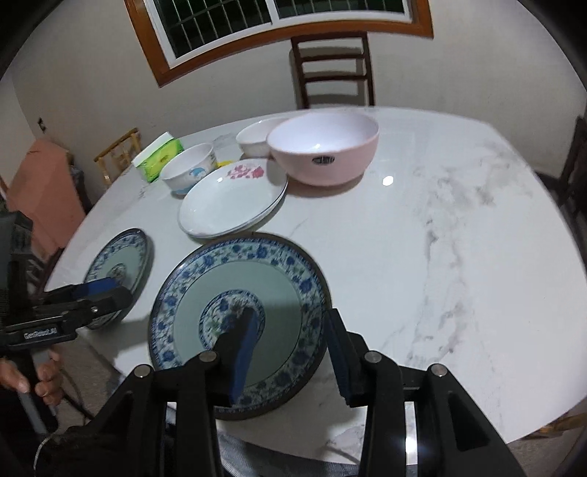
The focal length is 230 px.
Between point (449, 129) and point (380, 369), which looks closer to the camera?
point (380, 369)

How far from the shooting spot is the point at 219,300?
230 mm

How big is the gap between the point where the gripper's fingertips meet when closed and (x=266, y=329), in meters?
0.081

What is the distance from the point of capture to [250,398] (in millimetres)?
156

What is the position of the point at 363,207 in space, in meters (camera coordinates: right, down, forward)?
(0.094, -0.058, 0.272)

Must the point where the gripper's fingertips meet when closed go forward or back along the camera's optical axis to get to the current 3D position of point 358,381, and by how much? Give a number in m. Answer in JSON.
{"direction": "back", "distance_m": 0.062}

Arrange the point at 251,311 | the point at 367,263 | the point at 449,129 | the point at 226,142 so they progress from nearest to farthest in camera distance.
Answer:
the point at 251,311 → the point at 367,263 → the point at 449,129 → the point at 226,142

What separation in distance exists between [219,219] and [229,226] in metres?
0.029

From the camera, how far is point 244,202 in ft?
1.080

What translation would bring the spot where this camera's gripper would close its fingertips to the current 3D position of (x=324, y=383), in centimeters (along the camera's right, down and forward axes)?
(2.8, 7.1, 3.6)

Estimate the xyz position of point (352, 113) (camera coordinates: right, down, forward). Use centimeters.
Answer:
(9.4, -21.2, 28.3)

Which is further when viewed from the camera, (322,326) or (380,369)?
(322,326)

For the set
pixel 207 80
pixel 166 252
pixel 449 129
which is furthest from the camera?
pixel 207 80

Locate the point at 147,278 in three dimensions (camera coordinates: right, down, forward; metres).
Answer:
(-0.210, 0.036, 0.284)

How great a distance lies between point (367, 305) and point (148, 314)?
0.869 ft

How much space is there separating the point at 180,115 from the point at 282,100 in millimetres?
664

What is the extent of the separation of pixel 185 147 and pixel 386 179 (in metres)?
0.605

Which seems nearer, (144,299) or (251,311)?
(251,311)

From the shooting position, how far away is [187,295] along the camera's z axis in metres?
0.240

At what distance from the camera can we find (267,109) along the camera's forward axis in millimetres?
1059

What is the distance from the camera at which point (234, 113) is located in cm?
108.8

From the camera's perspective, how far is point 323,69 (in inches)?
32.77

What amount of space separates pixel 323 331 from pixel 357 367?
10.2 centimetres

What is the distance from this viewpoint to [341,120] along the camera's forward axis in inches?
11.78

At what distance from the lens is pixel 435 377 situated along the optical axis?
0.060m

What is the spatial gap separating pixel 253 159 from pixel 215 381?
13.74 inches

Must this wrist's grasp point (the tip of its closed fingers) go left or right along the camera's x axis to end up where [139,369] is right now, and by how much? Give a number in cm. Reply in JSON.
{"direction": "left", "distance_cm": 5.8}
